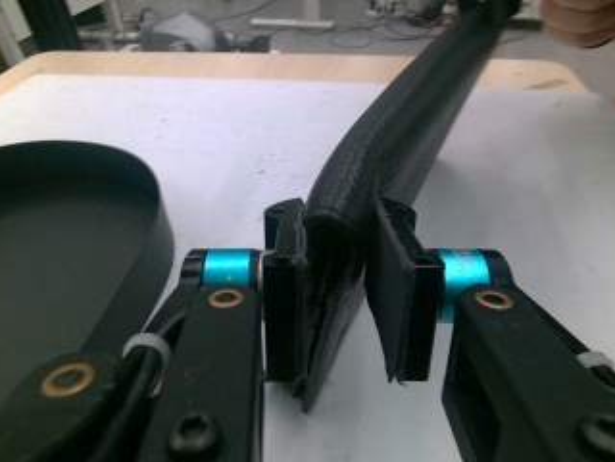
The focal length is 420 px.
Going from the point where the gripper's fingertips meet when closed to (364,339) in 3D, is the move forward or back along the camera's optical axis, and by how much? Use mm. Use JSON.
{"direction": "forward", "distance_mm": 59}

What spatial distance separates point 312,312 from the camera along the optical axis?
92 mm

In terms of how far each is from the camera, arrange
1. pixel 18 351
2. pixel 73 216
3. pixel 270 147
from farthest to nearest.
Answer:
pixel 270 147
pixel 73 216
pixel 18 351

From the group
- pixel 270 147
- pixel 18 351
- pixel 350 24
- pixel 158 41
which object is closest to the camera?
pixel 18 351

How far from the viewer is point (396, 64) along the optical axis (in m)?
0.43

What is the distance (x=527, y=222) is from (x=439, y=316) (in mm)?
170

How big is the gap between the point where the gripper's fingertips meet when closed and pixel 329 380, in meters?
0.07

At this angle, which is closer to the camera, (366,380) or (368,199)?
(368,199)

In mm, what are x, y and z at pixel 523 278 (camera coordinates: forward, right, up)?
(195, 100, -22)

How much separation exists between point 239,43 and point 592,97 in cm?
163.7

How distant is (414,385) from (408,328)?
9.1cm

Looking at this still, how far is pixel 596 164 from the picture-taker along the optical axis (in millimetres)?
261

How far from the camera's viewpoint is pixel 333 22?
8.049ft

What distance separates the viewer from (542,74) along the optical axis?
16.08 inches

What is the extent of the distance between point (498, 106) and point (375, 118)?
0.24 m

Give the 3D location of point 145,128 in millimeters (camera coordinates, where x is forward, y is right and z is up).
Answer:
(309, -121, 77)

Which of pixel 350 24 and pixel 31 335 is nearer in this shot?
pixel 31 335

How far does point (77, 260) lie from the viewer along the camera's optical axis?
209 mm

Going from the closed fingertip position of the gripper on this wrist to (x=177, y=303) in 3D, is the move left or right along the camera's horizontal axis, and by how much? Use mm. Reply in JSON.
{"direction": "left", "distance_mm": 32}

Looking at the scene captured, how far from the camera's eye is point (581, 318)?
178 millimetres

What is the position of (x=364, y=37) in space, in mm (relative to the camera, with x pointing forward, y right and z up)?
(2262, 307, 1048)

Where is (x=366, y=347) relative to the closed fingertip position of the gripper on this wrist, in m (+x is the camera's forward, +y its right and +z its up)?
(0.056, 0.016, -0.040)

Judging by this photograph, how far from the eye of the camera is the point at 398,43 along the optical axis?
219.0cm

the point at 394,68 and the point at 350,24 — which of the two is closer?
the point at 394,68

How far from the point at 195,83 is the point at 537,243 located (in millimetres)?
296

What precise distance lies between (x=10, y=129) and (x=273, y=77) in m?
0.22

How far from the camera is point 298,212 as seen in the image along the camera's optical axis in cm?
10.1
